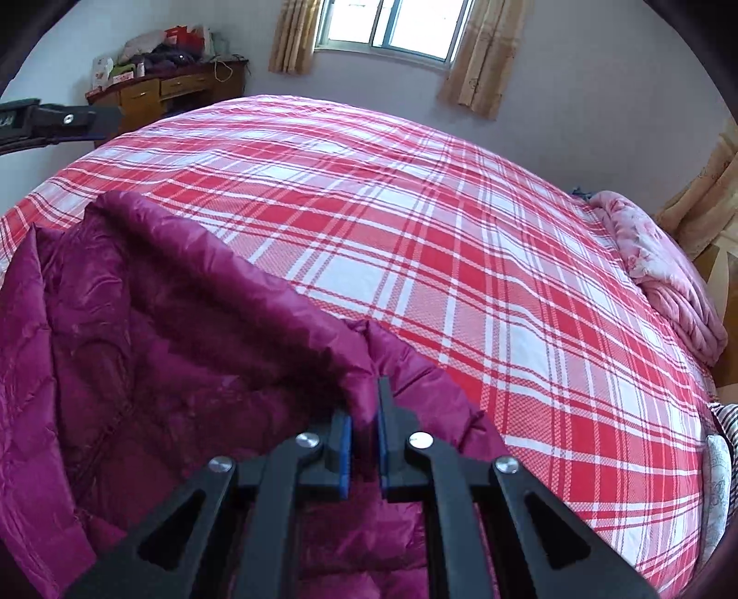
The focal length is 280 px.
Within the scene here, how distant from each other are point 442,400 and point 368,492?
0.192ft

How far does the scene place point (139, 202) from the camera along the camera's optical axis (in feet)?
0.44

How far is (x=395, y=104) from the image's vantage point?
1.46 metres

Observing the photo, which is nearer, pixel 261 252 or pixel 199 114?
pixel 261 252

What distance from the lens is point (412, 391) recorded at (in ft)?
0.43

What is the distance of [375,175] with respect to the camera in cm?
37.1

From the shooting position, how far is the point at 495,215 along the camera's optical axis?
375mm

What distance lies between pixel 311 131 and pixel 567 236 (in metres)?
0.57

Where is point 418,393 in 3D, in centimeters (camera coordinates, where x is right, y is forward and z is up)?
(2.9, 13.2, -3.9)

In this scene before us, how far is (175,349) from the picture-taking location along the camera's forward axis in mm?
129

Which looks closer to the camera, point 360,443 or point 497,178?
point 360,443

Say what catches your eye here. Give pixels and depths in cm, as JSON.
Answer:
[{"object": "magenta quilted puffer jacket", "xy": [152, 350], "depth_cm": 12.5}]

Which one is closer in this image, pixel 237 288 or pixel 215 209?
pixel 237 288

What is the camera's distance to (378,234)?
10.30 inches

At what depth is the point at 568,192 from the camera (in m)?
1.34

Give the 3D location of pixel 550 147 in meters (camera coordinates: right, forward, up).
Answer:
(1.187, 1.218, 1.034)

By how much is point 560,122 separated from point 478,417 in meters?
1.93

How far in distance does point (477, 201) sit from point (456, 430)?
384 millimetres
